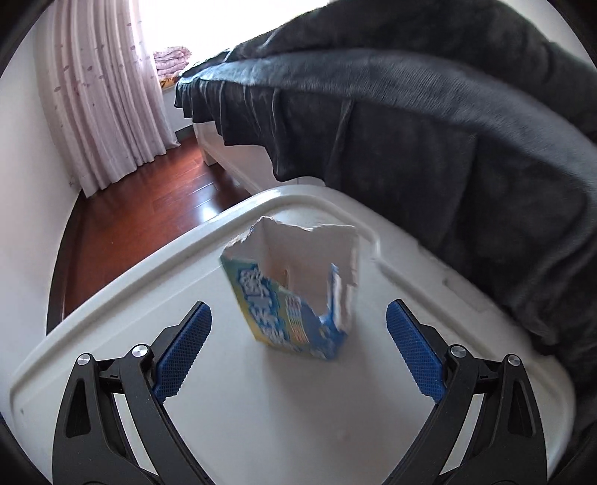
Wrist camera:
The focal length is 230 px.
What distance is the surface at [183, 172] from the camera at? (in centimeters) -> 113.6 centimeters
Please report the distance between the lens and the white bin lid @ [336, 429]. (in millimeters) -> 103 millimeters
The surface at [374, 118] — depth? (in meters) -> 0.170 meters
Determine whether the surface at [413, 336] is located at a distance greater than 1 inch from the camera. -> yep
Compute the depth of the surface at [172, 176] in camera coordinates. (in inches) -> 44.1 inches
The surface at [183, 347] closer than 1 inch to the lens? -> nope
